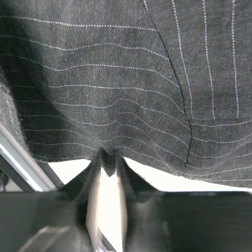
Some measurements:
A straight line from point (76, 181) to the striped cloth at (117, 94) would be 60 millimetres long.
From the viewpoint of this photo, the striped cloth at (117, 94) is 127 millimetres away.
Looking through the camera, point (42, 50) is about 119 millimetres away.
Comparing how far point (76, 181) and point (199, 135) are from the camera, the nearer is point (76, 181).
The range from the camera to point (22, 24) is 112 millimetres.
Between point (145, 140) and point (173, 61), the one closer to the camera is point (173, 61).
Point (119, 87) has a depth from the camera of 124 millimetres.
